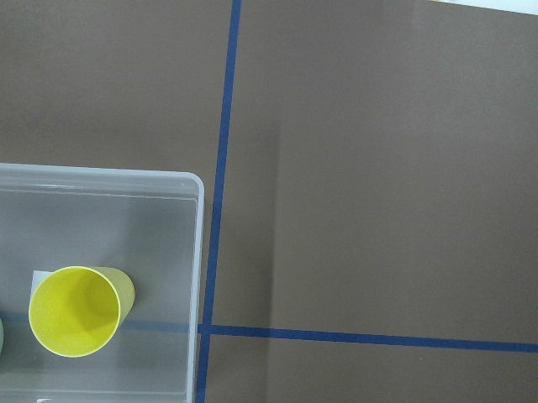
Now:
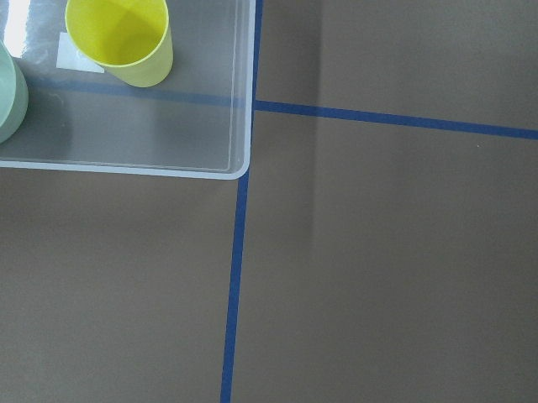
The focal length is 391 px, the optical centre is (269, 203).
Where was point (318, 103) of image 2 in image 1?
[270, 325]
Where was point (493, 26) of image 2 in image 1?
[435, 243]
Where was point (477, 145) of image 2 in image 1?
[421, 358]
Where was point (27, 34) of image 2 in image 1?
[3, 272]
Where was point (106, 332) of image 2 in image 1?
out of view
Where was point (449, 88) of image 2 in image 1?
[393, 305]
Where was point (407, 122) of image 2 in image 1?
[354, 339]
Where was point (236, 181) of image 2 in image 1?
out of view
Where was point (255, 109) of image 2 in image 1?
[211, 334]
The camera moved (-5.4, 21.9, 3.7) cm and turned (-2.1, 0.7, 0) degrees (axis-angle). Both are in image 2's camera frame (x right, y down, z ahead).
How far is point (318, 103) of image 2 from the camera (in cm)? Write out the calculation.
Same point in image 1: (270, 325)
Lens distortion: small
With the camera's turn undone = (270, 325) rotated by (2.1, -0.7, 0) degrees = (265, 309)
Shift in y = 309 − 103 = 206 px
Pixels from centre = 309 − 203 = 106 px
Depth = (focal length × move down − pixels from centre × move ahead) / shift = (391 × 21.9 − 106 × 3.7) / 206 = (8562.9 − 392.2) / 206 = 8170.7 / 206 = 39.7 cm
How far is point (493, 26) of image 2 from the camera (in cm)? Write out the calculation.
Same point in image 1: (435, 243)
Lens distortion: small
With the camera's turn undone = (435, 243) rotated by (2.1, -0.7, 0) degrees = (429, 228)
Shift in y = 228 − 26 = 202 px
Pixels from centre = 228 − 203 = 25 px
Depth = (focal length × move down − pixels from centre × move ahead) / shift = (391 × 21.9 − 25 × 3.7) / 202 = (8562.9 − 92.5) / 202 = 8470.4 / 202 = 41.9 cm
